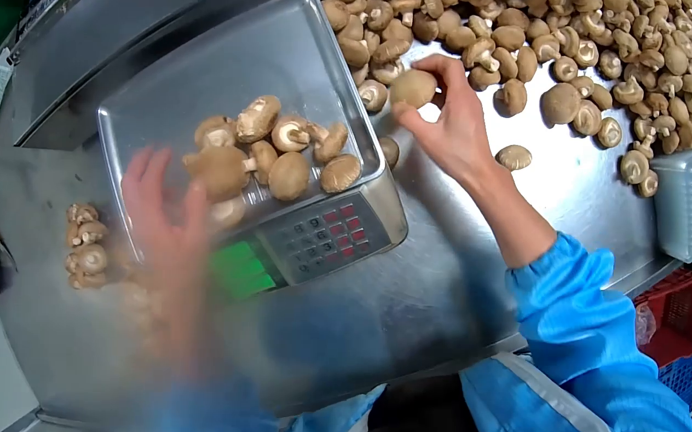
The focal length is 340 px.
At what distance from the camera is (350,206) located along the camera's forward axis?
0.393m

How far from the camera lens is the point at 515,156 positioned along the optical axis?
0.400 m

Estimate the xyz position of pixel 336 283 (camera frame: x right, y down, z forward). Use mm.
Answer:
(-14, 95, 470)

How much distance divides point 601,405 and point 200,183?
1.270ft

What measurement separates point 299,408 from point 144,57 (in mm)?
624

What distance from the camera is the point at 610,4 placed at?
0.978 feet

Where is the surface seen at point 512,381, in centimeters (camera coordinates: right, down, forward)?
(15.2, 15.6, 25.8)

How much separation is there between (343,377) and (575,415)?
1.322ft

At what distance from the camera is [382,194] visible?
0.397 meters

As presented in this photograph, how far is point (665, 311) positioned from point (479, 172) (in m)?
1.786

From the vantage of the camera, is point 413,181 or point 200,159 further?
point 413,181

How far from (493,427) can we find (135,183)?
1.223 feet

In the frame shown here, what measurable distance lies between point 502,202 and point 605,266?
0.417ft

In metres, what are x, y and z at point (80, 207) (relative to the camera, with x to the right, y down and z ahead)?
(-0.481, -0.010, 0.470)

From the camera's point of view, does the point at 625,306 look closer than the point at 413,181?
Yes

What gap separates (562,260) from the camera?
0.860 ft

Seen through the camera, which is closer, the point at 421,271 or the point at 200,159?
the point at 200,159

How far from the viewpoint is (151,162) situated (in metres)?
0.261

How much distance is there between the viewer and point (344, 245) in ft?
1.392

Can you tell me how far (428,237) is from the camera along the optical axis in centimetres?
45.9

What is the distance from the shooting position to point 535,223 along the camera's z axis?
29.5 cm
